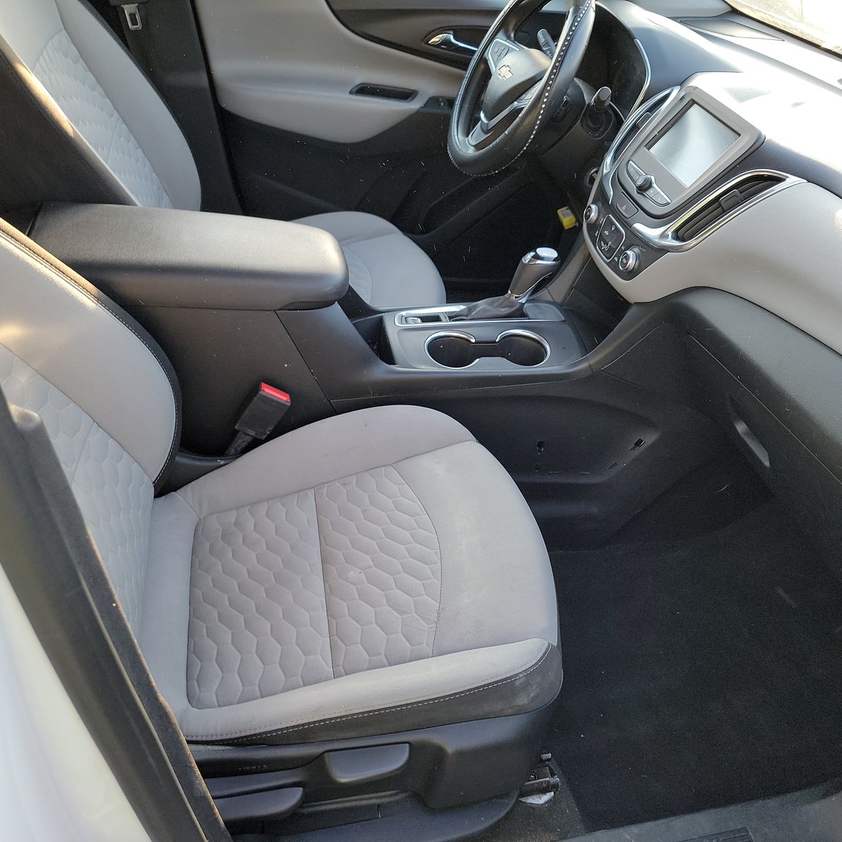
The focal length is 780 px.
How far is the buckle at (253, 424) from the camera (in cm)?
105.4
